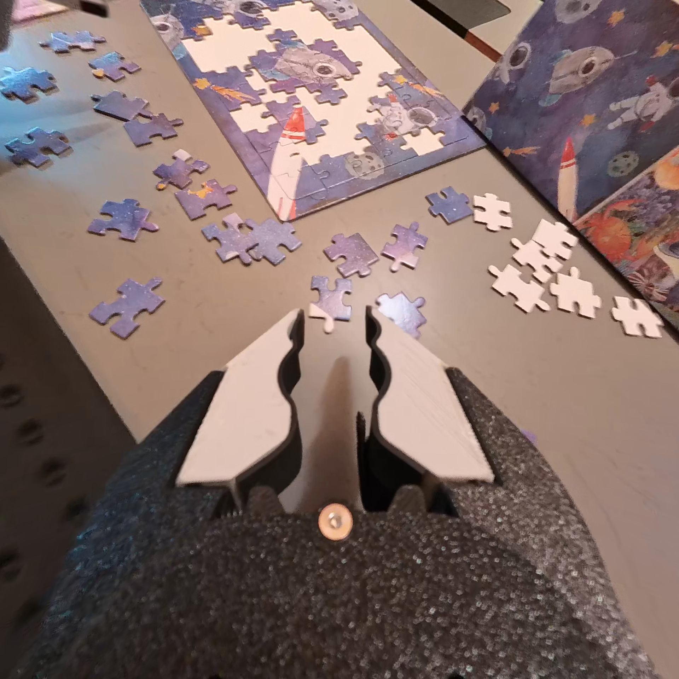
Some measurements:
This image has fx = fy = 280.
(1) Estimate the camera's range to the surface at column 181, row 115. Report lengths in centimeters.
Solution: 23.4
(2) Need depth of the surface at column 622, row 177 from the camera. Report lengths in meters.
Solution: 0.210
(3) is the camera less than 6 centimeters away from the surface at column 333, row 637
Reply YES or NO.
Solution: YES
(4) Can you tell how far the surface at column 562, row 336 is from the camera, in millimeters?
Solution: 201
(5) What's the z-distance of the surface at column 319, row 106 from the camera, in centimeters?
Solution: 25.7
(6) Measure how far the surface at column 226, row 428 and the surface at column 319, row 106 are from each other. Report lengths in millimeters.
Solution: 297
